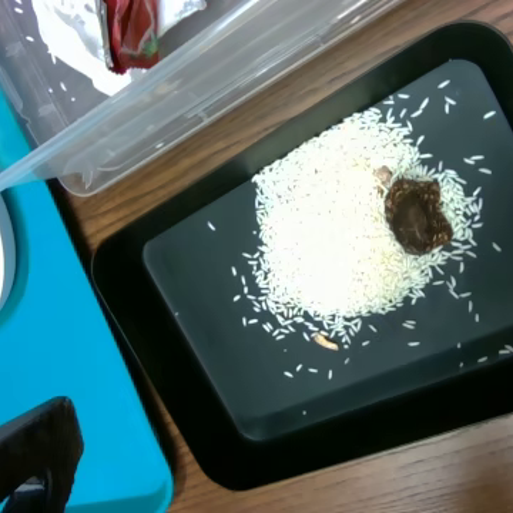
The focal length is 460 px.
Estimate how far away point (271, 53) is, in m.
0.258
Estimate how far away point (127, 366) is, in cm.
35.2
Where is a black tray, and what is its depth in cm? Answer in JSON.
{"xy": [271, 426], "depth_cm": 33.1}
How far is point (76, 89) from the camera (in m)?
0.307
